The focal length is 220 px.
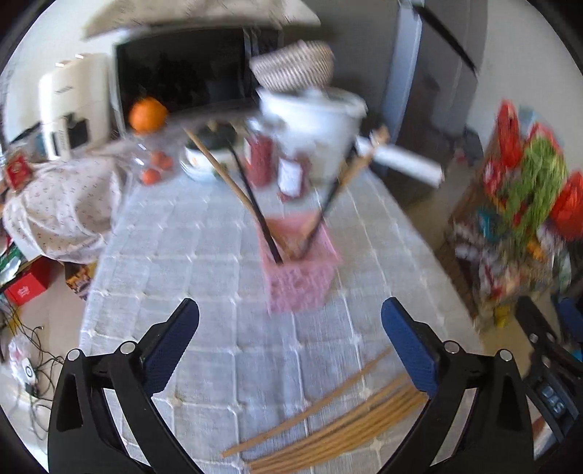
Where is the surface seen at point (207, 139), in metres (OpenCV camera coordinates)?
(-0.176, -0.206, 0.416)

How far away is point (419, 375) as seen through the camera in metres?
0.065

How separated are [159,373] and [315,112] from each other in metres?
0.415

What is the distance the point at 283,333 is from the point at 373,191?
14.75 inches

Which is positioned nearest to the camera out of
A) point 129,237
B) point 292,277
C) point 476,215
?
point 292,277

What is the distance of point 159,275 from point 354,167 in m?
0.299

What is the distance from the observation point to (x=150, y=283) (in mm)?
278

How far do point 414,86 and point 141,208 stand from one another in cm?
71.7

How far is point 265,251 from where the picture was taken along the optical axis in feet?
0.699

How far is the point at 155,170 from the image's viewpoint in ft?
1.440

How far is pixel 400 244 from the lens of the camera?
1.229ft

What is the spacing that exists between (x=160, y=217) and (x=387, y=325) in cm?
41.2

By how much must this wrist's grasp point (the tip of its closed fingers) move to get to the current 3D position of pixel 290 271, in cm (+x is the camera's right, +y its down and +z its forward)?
(0.0, -0.4, 7.7)

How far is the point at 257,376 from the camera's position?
0.696 ft

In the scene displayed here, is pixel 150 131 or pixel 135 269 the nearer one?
pixel 135 269

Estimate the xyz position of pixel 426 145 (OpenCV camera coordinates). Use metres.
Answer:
(0.508, -0.348, 0.678)

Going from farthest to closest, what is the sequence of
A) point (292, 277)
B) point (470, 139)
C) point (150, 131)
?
1. point (470, 139)
2. point (150, 131)
3. point (292, 277)

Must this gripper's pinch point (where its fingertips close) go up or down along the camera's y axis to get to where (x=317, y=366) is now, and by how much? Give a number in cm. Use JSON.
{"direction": "down", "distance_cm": 11.2}

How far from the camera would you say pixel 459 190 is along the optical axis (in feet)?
4.227

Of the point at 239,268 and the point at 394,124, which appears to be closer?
the point at 239,268

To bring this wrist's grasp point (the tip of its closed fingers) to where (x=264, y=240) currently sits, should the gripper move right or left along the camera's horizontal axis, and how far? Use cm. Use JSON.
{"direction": "left", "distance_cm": 2.7}

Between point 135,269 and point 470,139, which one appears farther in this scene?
point 470,139

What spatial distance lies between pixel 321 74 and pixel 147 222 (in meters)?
0.444

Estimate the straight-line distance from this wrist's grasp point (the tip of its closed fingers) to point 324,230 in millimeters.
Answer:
124

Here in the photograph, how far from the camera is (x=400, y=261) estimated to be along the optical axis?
34.6cm

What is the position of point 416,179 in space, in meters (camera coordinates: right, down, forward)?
(0.521, -0.244, 0.807)

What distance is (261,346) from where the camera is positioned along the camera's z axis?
24.0 centimetres
